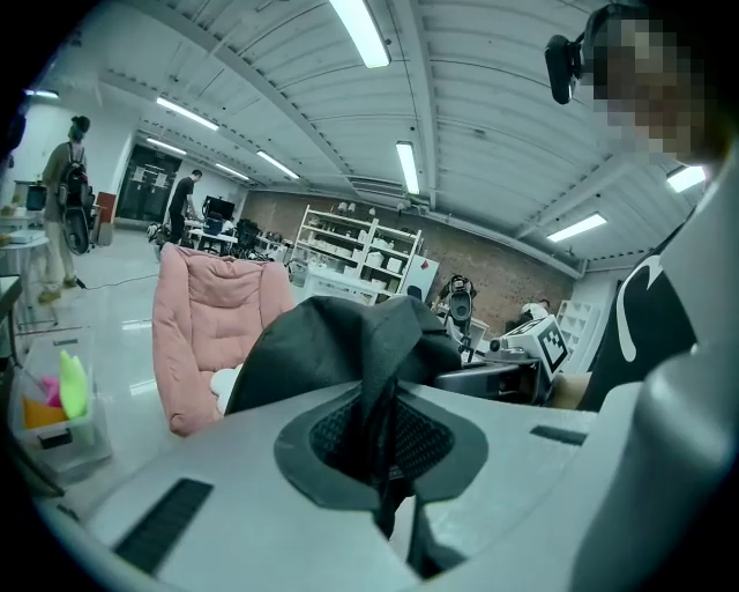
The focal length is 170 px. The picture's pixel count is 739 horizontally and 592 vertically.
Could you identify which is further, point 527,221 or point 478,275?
point 478,275

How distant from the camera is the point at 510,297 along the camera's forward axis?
3.414 m

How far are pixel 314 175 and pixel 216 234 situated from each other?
3.051 metres

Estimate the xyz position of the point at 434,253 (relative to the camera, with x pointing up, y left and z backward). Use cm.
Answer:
(96.7, -146.0, -384.7)

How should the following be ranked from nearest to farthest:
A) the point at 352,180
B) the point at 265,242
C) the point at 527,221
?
the point at 527,221 → the point at 352,180 → the point at 265,242

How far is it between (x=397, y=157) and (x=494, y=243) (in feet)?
9.298

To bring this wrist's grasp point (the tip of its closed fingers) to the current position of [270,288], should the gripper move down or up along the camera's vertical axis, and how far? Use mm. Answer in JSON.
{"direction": "up", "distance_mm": 92}

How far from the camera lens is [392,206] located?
4.004 m

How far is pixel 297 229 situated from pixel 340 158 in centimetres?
237.8

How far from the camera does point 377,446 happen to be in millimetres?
92

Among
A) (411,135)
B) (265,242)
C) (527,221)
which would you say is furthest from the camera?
(265,242)

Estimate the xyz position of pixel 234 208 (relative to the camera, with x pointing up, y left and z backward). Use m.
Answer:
(3.167, 4.968, -5.017)

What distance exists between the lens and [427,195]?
3.296 metres

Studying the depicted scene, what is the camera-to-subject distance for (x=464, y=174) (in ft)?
7.482

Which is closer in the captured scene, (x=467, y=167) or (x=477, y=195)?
(x=467, y=167)

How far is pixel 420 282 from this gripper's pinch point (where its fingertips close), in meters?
3.499

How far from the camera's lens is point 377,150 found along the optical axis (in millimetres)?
2521

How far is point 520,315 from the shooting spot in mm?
3240

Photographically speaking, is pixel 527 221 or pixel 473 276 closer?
pixel 527 221

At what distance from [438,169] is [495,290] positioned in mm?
2857

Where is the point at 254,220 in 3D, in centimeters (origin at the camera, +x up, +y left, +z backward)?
(259.7, 402.3, -508.8)

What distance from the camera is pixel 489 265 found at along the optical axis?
11.618 ft

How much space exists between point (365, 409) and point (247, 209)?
7.473m

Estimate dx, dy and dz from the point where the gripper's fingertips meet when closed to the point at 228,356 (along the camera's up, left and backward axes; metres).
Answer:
(-0.230, 0.673, -0.542)

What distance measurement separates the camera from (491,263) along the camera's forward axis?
11.561 ft

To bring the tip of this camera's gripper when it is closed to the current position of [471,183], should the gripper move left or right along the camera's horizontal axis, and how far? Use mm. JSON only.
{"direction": "right", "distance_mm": 1691}

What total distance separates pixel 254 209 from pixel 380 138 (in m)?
5.182
